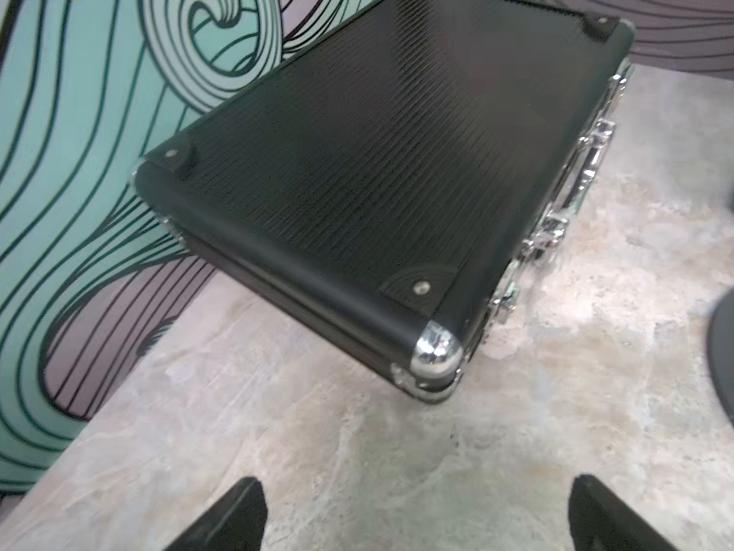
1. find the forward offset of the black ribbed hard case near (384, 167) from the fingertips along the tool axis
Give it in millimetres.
Roughly 131 millimetres.
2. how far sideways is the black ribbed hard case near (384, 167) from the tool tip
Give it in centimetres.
Left 1.7 centimetres.
